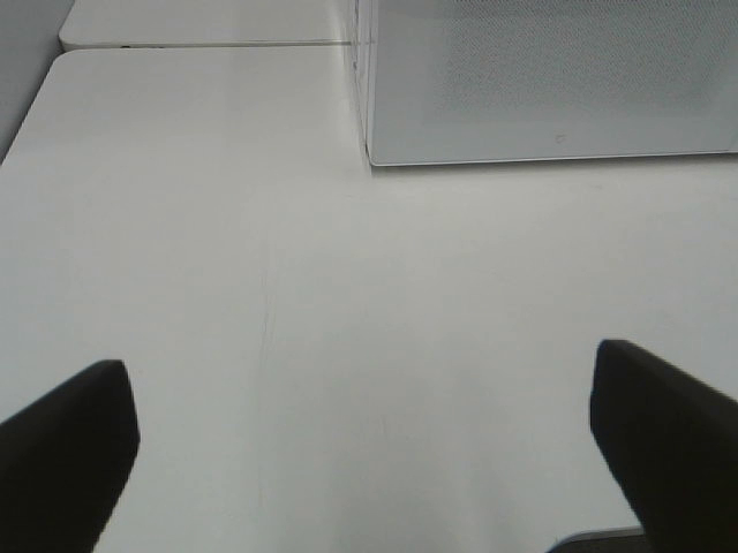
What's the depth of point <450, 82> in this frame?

Approx. 48.0 cm.

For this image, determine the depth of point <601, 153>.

Approx. 55.0 cm.

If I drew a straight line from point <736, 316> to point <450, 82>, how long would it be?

Approx. 28.9 cm.

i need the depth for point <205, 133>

Approx. 59.0 cm.

